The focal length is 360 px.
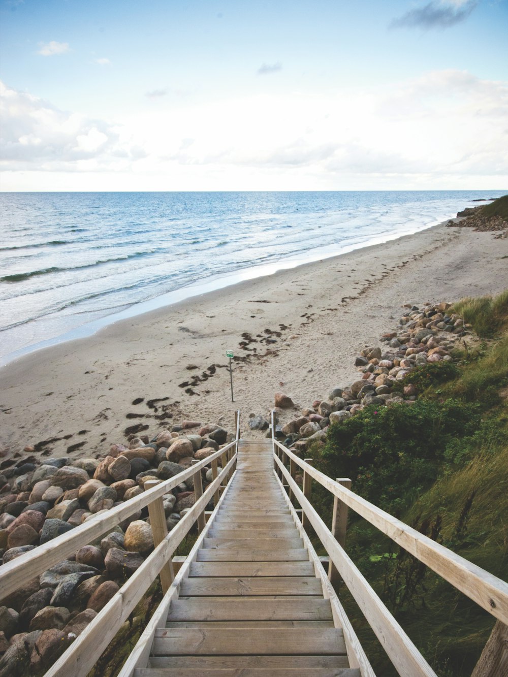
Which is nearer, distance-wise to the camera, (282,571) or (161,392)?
(282,571)

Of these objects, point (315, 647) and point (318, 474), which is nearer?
point (315, 647)

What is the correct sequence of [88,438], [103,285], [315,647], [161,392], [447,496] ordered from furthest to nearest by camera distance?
[103,285], [161,392], [88,438], [447,496], [315,647]

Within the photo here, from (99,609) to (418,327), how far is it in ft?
39.4

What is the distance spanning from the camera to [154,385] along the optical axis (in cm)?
1103

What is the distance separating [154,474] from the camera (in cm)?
682

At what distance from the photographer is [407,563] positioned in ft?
9.68

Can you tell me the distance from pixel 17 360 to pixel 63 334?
2.51 metres

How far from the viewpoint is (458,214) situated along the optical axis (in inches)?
2110

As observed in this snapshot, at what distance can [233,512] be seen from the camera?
188 inches

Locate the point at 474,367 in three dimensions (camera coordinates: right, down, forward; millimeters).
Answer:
(4786, 639, 7863)

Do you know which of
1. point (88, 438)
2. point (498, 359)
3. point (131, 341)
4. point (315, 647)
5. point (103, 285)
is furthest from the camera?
point (103, 285)

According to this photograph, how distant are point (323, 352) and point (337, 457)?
6691mm

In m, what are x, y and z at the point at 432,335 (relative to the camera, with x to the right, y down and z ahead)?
(5.66, -0.08, 11.49)

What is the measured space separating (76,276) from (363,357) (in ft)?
63.9

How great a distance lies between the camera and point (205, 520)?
16.7 feet

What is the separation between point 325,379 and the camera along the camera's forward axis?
10719 millimetres

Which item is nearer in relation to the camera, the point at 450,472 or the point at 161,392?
the point at 450,472

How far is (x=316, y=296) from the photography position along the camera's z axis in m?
19.0

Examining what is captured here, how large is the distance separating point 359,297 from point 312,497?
14.4 meters

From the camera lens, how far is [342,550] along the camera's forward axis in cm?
204

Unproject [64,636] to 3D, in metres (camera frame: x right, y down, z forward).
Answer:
(-1.71, 2.69, 3.27)

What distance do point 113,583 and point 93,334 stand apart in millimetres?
12178
